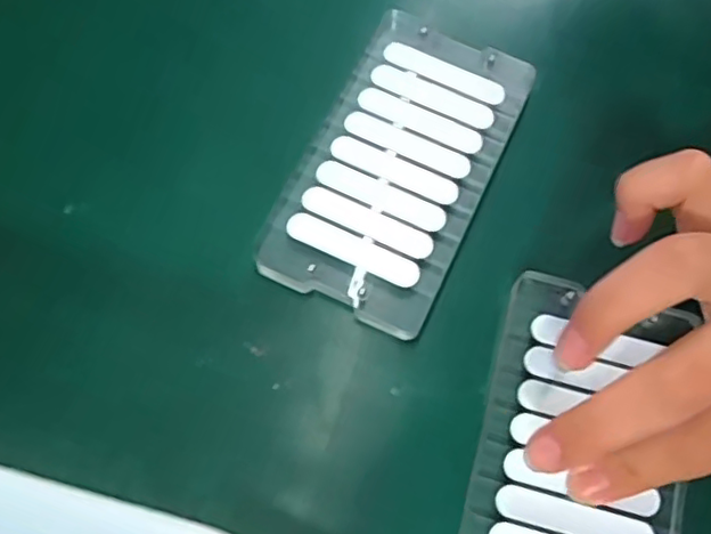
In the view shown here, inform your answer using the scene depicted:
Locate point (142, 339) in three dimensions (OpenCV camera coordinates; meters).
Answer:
(-0.077, 0.026, 0.248)

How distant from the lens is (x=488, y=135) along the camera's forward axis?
26.1 centimetres

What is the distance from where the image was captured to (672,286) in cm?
17.4

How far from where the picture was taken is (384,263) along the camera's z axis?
0.245 meters

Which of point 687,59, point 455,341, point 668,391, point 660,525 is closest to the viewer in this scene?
point 668,391

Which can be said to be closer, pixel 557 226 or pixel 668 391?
pixel 668 391

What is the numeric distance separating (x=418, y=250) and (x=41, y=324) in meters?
0.142

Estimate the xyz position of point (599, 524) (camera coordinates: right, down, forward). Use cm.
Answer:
(8.0, 8.4, 21.6)

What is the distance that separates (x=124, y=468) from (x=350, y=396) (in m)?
0.079

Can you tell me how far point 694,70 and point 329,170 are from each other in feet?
0.550

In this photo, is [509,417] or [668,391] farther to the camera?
[509,417]

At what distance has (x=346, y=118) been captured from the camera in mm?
264

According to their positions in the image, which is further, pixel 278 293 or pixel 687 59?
pixel 687 59

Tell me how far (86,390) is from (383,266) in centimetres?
11.3

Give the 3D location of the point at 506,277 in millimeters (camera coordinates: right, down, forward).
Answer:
(58, 4, 254)

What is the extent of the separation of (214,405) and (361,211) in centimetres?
8.7

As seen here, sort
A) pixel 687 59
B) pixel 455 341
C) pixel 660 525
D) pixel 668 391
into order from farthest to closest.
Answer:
pixel 687 59 → pixel 455 341 → pixel 660 525 → pixel 668 391

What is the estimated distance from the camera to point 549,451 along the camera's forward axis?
0.191 metres

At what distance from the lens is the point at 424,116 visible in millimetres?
264

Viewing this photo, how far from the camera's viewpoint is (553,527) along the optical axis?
0.707 feet

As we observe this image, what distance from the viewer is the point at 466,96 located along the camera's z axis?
0.267m

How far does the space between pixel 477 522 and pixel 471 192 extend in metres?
0.117

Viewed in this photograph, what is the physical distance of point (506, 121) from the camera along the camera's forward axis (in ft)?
0.861
